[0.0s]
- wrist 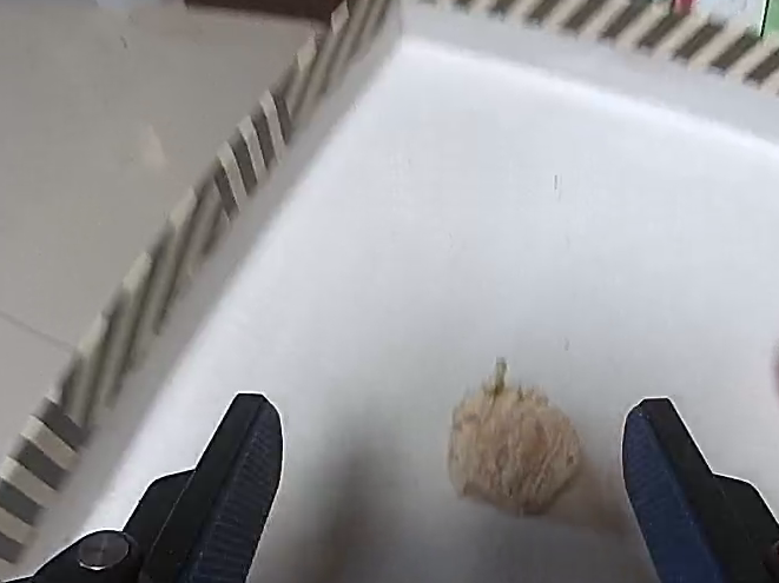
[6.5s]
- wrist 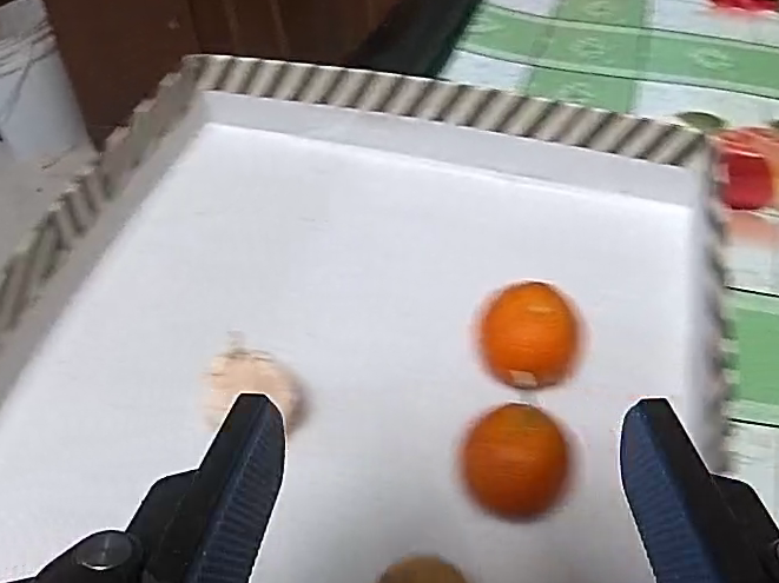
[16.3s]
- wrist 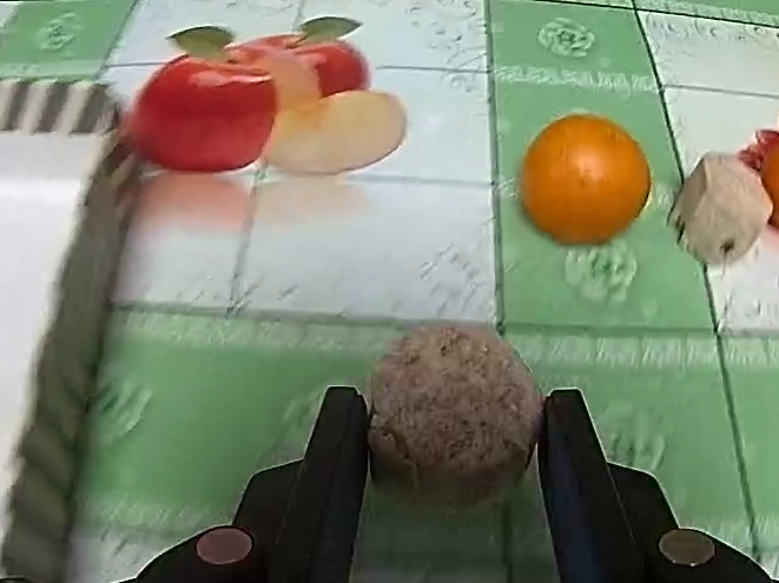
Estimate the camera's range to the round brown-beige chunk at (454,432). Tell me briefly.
That's 109 millimetres.
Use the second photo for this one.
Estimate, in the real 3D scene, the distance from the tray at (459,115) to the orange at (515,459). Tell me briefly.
Roughly 154 millimetres in a straight line.
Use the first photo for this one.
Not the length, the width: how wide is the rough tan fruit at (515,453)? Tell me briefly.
31 millimetres, roughly.
